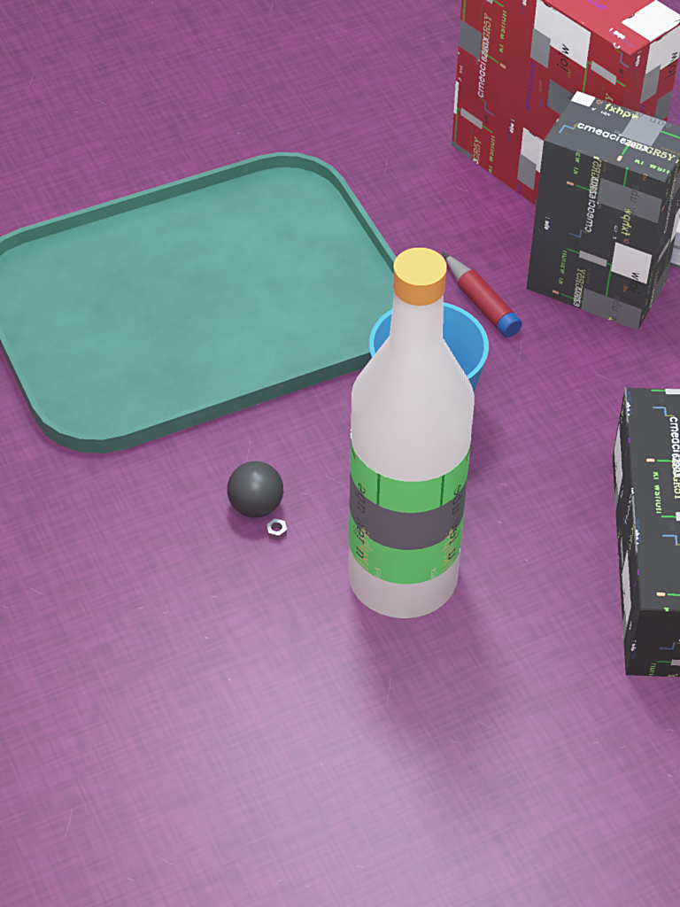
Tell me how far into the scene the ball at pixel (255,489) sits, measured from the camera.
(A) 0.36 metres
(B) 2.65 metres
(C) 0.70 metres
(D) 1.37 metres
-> D
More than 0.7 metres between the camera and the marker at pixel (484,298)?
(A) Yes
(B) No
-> A
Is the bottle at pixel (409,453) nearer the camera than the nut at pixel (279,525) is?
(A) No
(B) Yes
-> B
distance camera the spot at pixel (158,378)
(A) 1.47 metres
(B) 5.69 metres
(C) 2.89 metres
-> A
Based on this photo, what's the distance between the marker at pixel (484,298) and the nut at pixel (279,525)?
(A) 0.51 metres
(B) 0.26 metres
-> B
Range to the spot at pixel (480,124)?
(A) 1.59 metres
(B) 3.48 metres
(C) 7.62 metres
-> A
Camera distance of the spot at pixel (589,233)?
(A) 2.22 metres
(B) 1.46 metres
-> B
